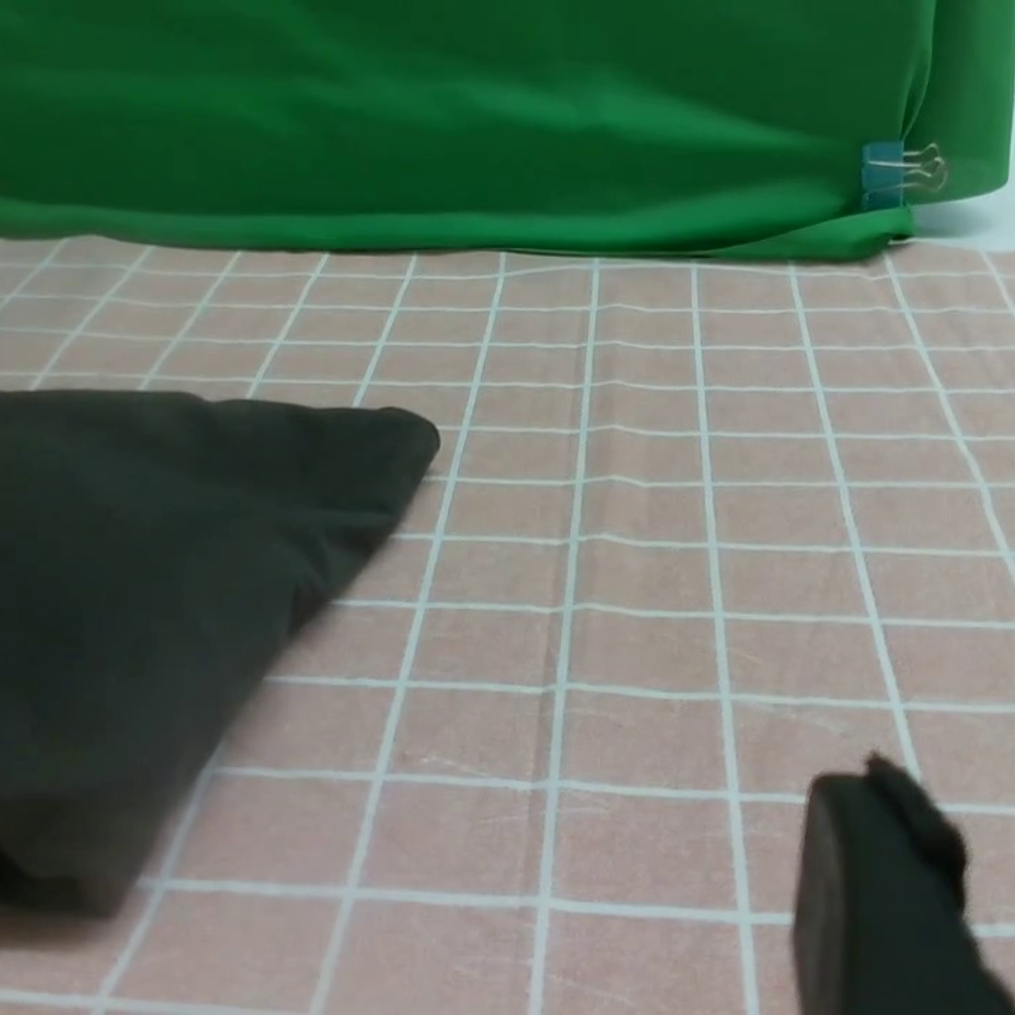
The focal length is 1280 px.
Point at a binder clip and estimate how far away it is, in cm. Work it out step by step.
Pixel: (900, 171)
Edge pixels: (861, 177), (947, 172)
Apparent size = sqrt((947 - 861)**2 + (177 - 172)**2) = 86 px
Actual size ~ 4.6 cm
Distance from the camera = focal length * actual size / apparent size = 1280 * 4.6 / 86 = 68.5 cm
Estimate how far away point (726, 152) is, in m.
0.646
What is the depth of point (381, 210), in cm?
69.3
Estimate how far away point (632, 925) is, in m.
0.309
